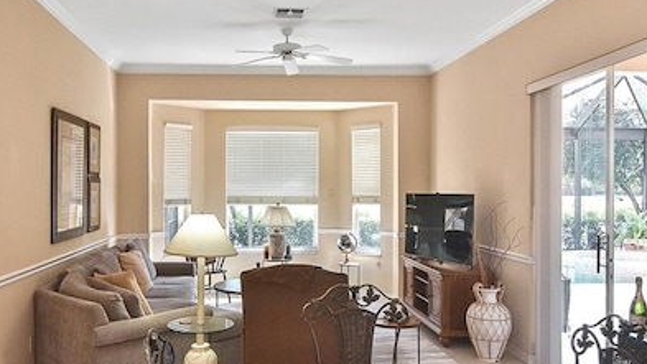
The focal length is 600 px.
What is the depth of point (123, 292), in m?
4.20
